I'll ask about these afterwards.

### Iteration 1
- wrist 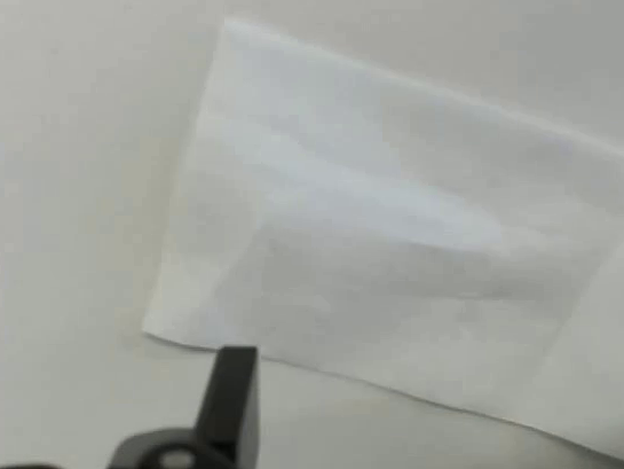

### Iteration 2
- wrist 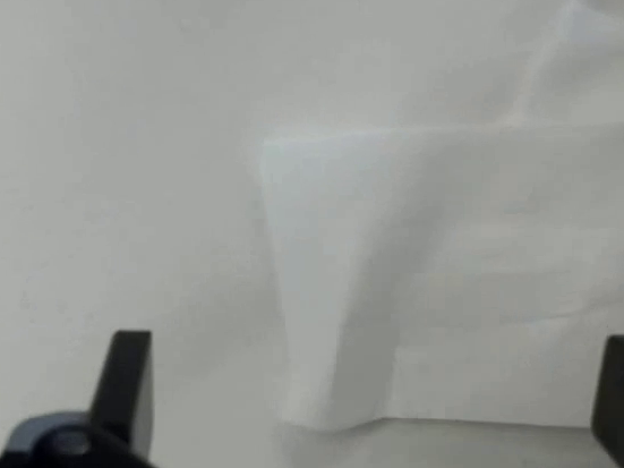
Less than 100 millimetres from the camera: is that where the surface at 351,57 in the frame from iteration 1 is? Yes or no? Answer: no
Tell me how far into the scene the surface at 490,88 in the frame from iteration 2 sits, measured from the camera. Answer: 241 millimetres
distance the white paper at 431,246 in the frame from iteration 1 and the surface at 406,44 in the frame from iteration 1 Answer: 53 millimetres
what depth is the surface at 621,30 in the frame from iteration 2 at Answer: 243 millimetres
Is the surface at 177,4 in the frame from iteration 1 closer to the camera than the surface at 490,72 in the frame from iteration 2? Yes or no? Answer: yes
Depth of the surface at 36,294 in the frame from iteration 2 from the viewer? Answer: 234 millimetres
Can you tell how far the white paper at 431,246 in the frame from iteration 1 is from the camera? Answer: 226 millimetres
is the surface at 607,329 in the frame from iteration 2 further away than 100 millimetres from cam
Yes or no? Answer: yes
